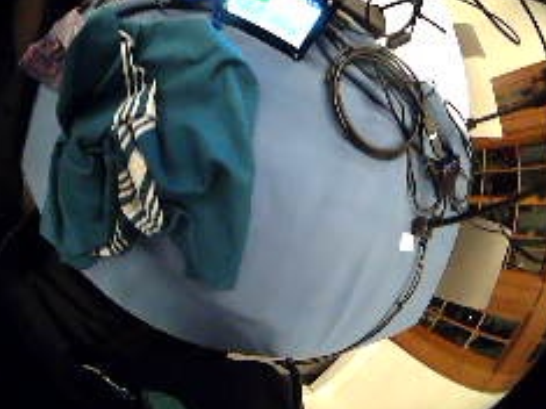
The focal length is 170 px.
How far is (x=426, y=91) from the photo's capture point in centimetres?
17.5

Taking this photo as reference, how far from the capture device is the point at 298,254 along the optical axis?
0.622ft

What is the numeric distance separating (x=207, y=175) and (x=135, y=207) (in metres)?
0.07

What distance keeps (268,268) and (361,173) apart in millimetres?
149

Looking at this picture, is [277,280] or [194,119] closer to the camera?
[194,119]

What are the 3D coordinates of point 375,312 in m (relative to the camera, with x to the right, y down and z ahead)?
(0.153, 0.179, 0.231)

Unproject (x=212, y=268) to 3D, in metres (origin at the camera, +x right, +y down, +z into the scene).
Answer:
(-0.057, 0.063, 0.164)

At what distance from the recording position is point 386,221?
208mm

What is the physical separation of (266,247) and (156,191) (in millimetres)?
114

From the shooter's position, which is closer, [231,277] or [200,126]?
[200,126]

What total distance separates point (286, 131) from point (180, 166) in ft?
0.35

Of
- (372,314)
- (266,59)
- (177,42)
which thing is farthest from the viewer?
(372,314)

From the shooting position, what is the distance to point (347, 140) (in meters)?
0.18

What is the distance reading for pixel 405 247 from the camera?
0.22 m

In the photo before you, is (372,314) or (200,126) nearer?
(200,126)

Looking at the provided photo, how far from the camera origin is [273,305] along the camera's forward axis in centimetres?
19.4

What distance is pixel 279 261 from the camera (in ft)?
0.61

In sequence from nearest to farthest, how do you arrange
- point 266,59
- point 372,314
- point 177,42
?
point 177,42
point 266,59
point 372,314

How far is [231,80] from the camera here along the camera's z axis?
0.12m

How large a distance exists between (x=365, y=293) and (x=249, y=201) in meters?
0.21

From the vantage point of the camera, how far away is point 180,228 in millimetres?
151

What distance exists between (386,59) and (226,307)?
38.6 cm

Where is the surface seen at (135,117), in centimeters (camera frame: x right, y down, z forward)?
(-10.3, -5.8, 9.8)
